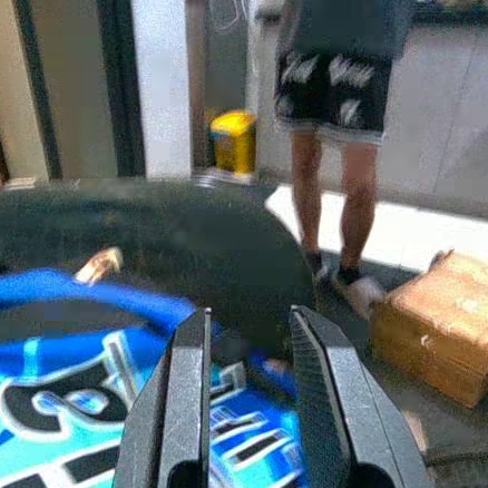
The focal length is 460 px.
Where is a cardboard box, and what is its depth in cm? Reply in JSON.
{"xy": [462, 324], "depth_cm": 102.8}
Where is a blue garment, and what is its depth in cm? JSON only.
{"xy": [17, 445], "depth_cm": 16.8}
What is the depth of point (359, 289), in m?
1.37
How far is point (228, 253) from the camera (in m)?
0.44
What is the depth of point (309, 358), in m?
0.10
